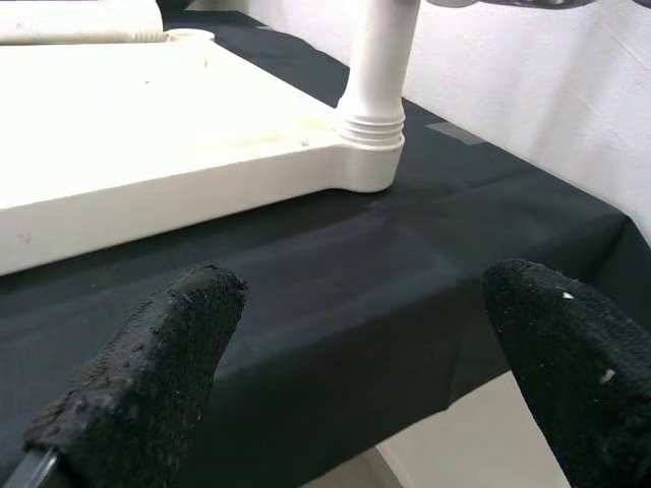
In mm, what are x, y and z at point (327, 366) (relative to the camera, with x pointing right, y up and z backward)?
(-1, -65, -218)

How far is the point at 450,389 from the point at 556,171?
9.31 inches

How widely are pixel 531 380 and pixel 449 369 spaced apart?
0.686 feet

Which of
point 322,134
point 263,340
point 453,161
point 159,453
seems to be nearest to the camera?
point 159,453

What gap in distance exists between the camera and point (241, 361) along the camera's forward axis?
0.20 metres

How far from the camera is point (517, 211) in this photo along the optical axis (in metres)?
0.35

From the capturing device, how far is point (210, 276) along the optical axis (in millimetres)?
89

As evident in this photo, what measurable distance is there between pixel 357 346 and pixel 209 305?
0.16m

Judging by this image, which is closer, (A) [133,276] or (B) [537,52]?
(A) [133,276]

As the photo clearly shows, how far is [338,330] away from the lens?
0.743ft

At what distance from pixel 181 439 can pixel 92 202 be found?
19.1 centimetres

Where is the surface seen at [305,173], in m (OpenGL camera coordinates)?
(-0.017, 0.050, -0.300)

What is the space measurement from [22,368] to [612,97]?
436mm

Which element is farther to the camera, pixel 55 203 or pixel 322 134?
pixel 322 134

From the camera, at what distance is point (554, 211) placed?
353 millimetres

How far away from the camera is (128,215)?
239 millimetres

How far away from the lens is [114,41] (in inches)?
18.27

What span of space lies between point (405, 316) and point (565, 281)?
165mm

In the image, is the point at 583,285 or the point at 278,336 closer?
the point at 583,285

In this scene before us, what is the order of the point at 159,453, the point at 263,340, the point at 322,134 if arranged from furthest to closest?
the point at 322,134
the point at 263,340
the point at 159,453

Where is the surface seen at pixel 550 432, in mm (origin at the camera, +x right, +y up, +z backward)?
(40, -35, -75)

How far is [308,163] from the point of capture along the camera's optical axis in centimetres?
29.7

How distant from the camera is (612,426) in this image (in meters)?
0.06
